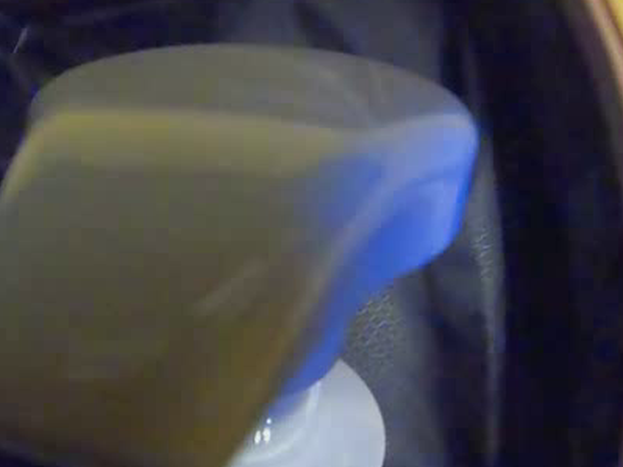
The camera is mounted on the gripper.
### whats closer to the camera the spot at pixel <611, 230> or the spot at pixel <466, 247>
The spot at pixel <611, 230>, it seems.

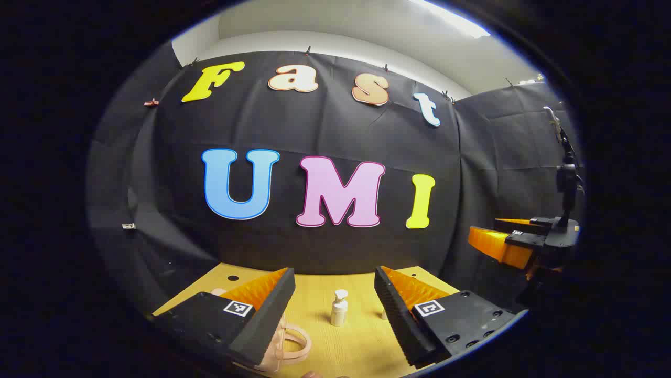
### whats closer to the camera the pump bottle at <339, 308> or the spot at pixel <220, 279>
The pump bottle at <339, 308>, it seems.

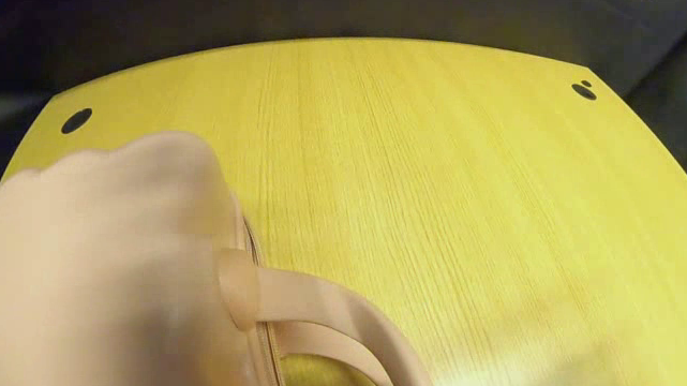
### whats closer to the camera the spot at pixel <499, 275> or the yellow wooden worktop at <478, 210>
The spot at pixel <499, 275>, it seems.

